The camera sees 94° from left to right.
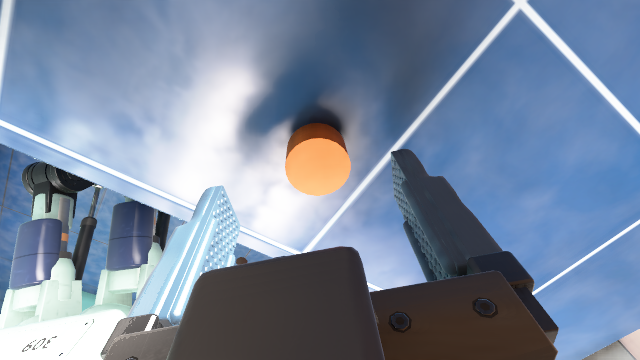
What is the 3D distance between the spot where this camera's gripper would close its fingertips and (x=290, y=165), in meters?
0.018

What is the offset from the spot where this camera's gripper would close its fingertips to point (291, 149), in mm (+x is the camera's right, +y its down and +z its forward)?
(-10, -22, 2)

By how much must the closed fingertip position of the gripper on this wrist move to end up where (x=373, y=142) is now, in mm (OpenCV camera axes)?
(37, -28, 25)

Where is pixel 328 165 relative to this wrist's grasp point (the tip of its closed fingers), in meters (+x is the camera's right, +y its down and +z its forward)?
(0.009, -0.013, 0.007)

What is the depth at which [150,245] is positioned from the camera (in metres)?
0.551

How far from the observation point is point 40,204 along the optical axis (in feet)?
1.934

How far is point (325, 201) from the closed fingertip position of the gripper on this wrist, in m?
0.048

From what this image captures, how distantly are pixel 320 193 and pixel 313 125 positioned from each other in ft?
0.128

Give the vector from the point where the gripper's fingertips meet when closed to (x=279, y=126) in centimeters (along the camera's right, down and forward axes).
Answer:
(-1.9, -3.7, 1.7)

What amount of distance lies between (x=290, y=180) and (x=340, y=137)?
3.8cm

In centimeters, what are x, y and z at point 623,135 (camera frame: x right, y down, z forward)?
(19.1, -2.8, 19.0)

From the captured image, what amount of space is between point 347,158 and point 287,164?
33mm

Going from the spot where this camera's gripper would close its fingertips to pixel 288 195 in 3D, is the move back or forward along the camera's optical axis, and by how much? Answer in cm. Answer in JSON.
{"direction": "forward", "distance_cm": 4.2}

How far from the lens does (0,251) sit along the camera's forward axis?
1.256 m

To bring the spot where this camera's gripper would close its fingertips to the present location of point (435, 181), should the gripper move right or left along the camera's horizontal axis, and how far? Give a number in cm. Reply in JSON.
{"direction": "right", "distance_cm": 5.0}

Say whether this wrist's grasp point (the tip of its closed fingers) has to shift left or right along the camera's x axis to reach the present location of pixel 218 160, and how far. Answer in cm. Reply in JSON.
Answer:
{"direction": "left", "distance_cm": 5.7}

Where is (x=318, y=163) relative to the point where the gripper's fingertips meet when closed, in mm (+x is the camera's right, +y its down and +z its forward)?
(4, -15, 6)

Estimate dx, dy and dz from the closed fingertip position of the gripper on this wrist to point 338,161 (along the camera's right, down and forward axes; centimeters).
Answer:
(1.5, -1.6, 0.6)

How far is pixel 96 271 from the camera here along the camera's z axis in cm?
134.3

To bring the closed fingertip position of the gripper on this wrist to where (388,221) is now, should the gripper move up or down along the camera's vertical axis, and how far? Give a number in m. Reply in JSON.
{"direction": "down", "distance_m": 0.024}
